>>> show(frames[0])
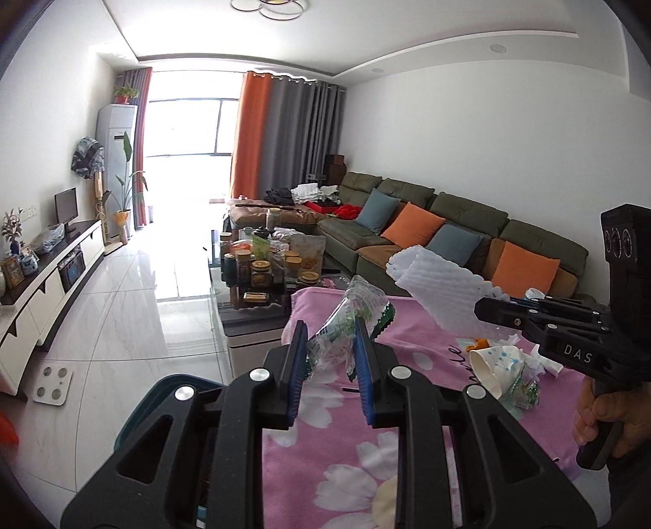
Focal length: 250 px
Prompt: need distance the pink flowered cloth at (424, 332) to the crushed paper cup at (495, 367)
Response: Somewhere around 0.15 meters.

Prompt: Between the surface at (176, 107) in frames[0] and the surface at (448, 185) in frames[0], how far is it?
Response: Looks like 4.19 meters.

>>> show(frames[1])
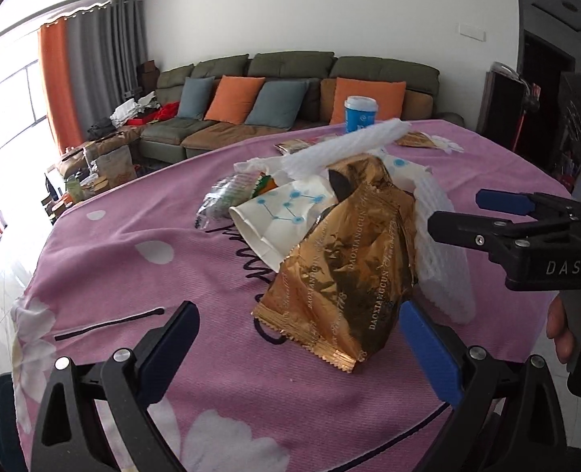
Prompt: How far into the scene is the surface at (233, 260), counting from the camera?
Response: Somewhere near 0.18 meters.

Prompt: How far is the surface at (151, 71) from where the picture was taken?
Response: I'd say 2.34 meters.

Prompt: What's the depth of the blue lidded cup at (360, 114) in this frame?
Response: The depth is 0.37 meters.

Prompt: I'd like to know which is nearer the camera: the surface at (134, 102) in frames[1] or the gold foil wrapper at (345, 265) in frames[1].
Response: Going with the gold foil wrapper at (345, 265) in frames[1].

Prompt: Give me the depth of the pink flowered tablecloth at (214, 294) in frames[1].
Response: Somewhere near 0.16 meters.

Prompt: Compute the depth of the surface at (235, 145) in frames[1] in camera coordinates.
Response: Somewhere near 0.34 meters.

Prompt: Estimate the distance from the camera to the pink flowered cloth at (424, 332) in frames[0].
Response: The camera is 0.40 meters from the pink flowered cloth at (424, 332) in frames[0].

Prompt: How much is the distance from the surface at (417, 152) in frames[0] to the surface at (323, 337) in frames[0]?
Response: About 2.71 meters.

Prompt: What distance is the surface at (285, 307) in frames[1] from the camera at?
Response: The depth is 0.13 meters.

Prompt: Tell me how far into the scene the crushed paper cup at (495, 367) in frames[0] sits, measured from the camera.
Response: Looks like 0.28 meters.

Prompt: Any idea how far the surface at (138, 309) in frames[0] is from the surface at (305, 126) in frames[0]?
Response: Around 3.24 meters.

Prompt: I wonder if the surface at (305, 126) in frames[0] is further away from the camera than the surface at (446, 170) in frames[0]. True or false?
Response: True

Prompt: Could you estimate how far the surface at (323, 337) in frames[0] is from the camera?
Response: It's roughly 0.12 meters from the lens.

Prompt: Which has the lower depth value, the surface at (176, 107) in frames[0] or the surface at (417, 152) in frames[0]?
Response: The surface at (417, 152) in frames[0] is closer.

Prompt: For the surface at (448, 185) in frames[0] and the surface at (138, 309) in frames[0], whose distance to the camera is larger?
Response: The surface at (448, 185) in frames[0] is the farther one.

